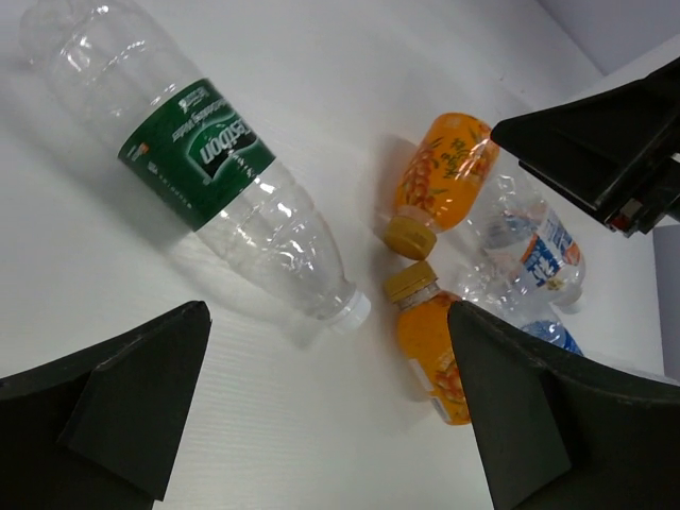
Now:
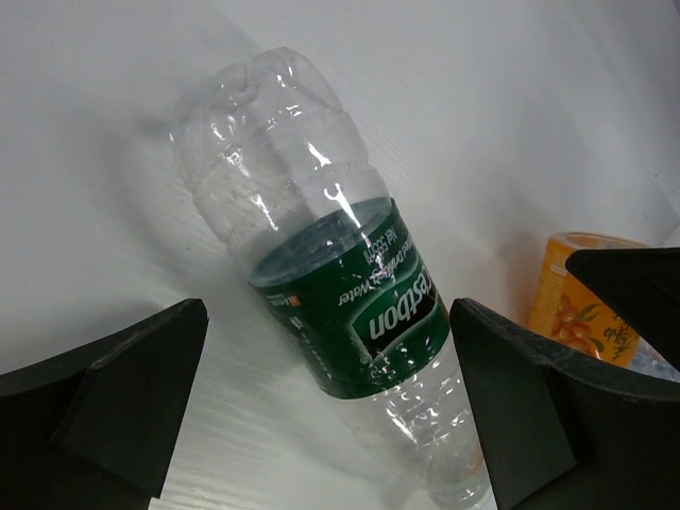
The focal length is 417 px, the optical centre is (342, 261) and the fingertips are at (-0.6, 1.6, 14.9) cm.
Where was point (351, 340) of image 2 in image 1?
[192, 167]
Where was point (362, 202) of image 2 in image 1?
[174, 71]
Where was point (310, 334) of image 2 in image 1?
[163, 172]
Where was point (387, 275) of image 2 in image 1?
[204, 117]
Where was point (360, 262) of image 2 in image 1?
[179, 109]
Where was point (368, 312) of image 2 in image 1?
[196, 143]
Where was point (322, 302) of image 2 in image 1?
[162, 143]
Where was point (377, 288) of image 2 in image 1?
[199, 125]
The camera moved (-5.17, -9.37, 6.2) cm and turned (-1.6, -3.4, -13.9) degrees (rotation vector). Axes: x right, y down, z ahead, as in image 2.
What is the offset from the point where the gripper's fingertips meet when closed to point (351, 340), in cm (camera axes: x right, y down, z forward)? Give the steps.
In image 1: (192, 167)
Lens distortion: small
Without the rotation = (192, 167) rotated by (1.6, 3.4, 13.9) degrees = (246, 126)
Shift in y = 126 - 340 = -214 px
Pixels from centre = 126 - 261 = -135 px
Depth = (focal length * move down - pixels from centre * move ahead) / shift = (417 * (-9.37) - (-135) * 6.2) / (-214) = (-3907.29 - (-837)) / (-214) = -3070.29 / (-214) = 14.3 cm
Right of the camera = (x - centre x) * depth / focal length = (351 - 342) * 14.3 / 417 = 0.3 cm
Down from the camera = (y - centre y) * depth / focal length = (340 - 261) * 14.3 / 417 = 2.7 cm
Offset = (right, down, depth) - fingertips = (0.3, 2.7, 14.3) - (-0.6, 1.6, 14.9) = (0.9, 1.1, -0.6) cm
Between the fingers? yes
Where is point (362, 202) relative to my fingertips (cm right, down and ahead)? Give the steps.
In image 1: (174, 71)
Lens distortion: small
Without the rotation = (174, 71) rotated by (1.6, 3.4, 13.9) degrees = (251, 29)
Shift in y = 29 - 202 = -173 px
Pixels from centre = 29 - 261 = -232 px
Depth = (focal length * move down - pixels from centre * move ahead) / shift = (417 * (-9.37) - (-232) * 6.2) / (-173) = (-3907.29 - (-1438.4)) / (-173) = -2468.89 / (-173) = 14.3 cm
Right of the camera = (x - centre x) * depth / focal length = (362 - 342) * 14.3 / 417 = 0.7 cm
Down from the camera = (y - centre y) * depth / focal length = (202 - 261) * 14.3 / 417 = -2.0 cm
Offset = (right, down, depth) - fingertips = (0.7, -2.0, 14.3) - (-0.6, 1.6, 14.9) = (1.3, -3.6, -0.6) cm
Between the fingers? no
